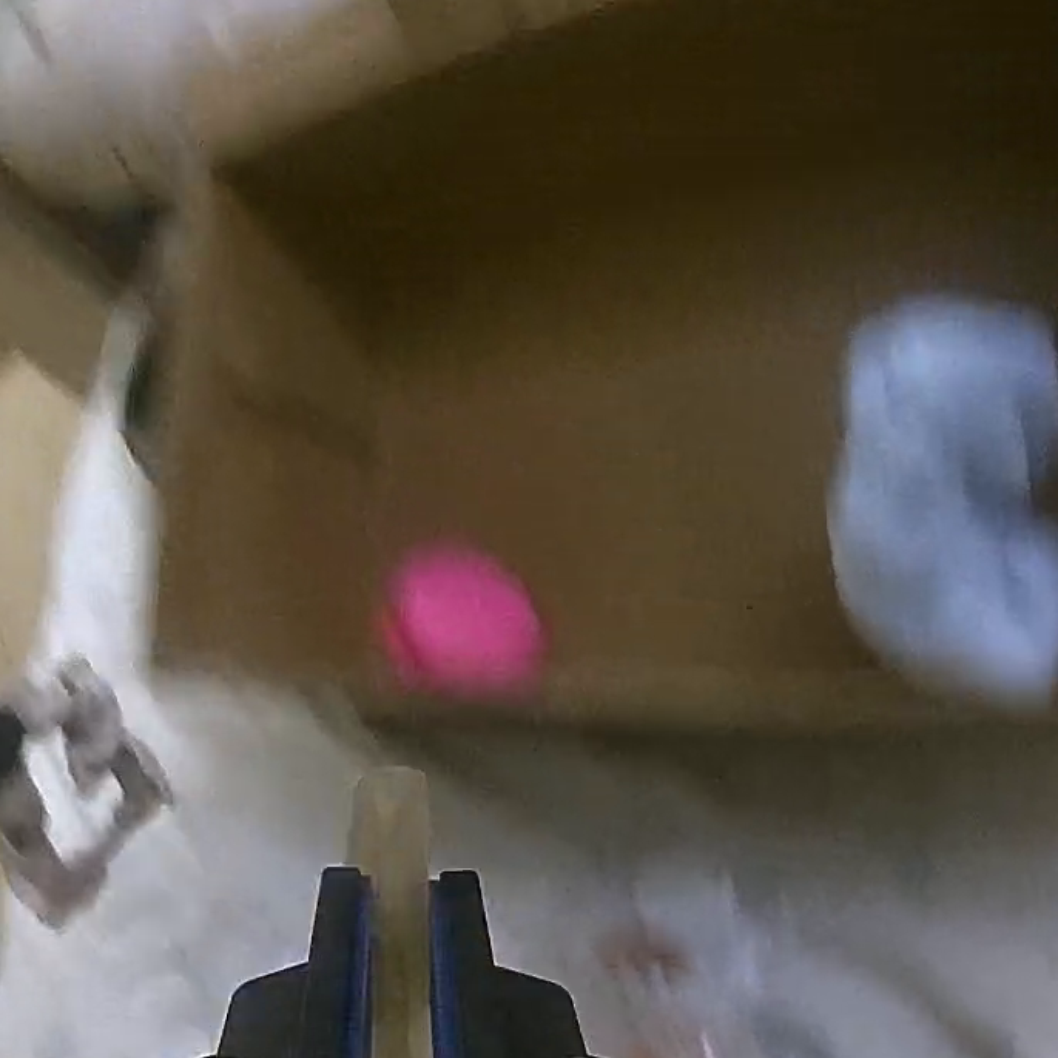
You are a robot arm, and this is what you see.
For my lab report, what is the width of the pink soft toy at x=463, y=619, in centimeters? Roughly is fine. My estimate is 5 centimeters.
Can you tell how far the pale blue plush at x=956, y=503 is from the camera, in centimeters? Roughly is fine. Roughly 17 centimeters.
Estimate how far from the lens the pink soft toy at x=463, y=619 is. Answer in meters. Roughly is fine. About 0.29 meters from the camera.
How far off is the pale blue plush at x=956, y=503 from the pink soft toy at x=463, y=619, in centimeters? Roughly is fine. 15 centimeters
